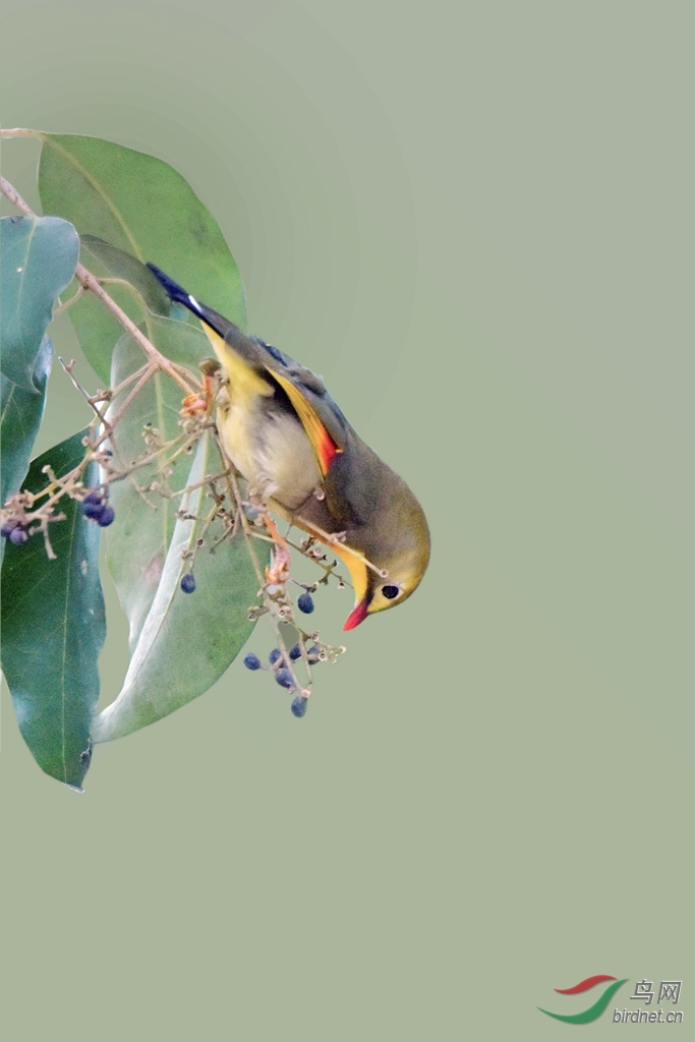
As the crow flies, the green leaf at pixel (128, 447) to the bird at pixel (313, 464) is 8 centimeters.
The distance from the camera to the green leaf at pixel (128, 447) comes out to 48 centimeters.
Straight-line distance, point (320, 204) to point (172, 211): 5 centimeters.
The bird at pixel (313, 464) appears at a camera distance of 43 centimeters.
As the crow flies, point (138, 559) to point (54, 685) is 5 centimeters.
